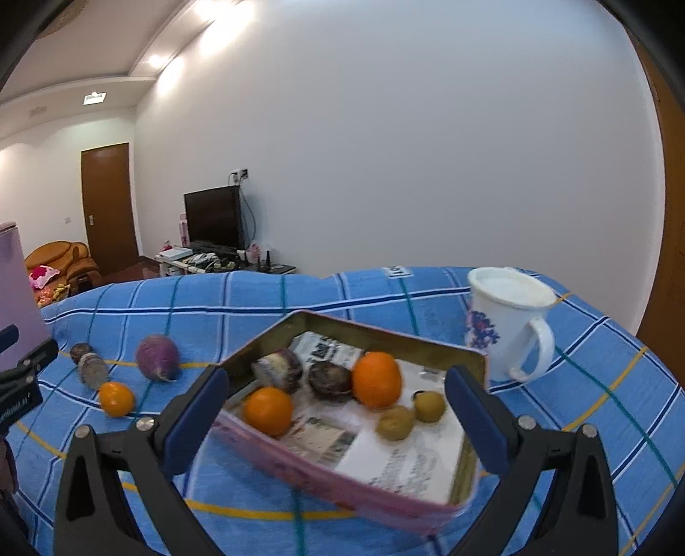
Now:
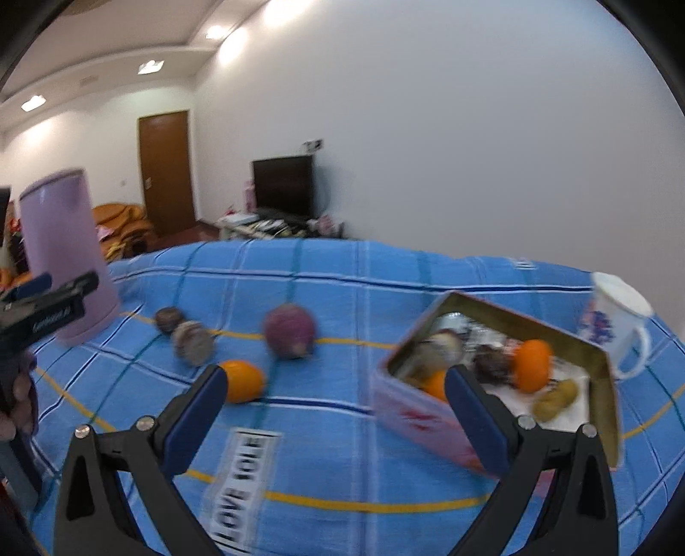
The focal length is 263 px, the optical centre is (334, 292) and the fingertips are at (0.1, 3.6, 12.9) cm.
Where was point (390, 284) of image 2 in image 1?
[249, 310]
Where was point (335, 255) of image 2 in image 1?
[205, 288]
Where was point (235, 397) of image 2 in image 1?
[111, 412]
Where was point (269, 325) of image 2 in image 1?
[138, 354]
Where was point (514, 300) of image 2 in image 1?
[379, 311]
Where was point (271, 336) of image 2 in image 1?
[140, 362]
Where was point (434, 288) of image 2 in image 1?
[292, 309]
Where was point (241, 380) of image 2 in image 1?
[115, 398]
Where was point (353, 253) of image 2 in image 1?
[221, 285]
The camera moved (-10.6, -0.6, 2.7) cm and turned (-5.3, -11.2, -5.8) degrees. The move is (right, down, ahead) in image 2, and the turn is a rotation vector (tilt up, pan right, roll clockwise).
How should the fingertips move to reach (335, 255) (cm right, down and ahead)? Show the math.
Match in image 1: (205, 288)
Lens distortion: too large to triangulate
Depth by eye ≈ 31.8 cm
Right of the camera = (x - centre x) · depth / focal length = (335 - 334) · 31.8 / 263 = 0.1 cm
Down from the camera = (y - centre y) · depth / focal length = (255 - 292) · 31.8 / 263 = -4.5 cm
Offset = (right, down, depth) - fingertips = (0.1, -4.5, 31.8) - (0.1, 3.6, 12.9) = (0.0, -8.1, 18.9) cm
Between the fingers? no
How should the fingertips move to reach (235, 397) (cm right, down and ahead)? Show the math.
Match in image 1: (111, 412)
Lens distortion: too large to triangulate
Depth by eye ≈ 18.0 cm
Right of the camera ≈ -7.6 cm
Down from the camera ≈ 8.1 cm
Offset = (right, down, depth) - fingertips = (-7.6, 8.1, 18.0) - (0.1, 3.6, 12.9) = (-7.7, 4.5, 5.1) cm
Between the fingers? no
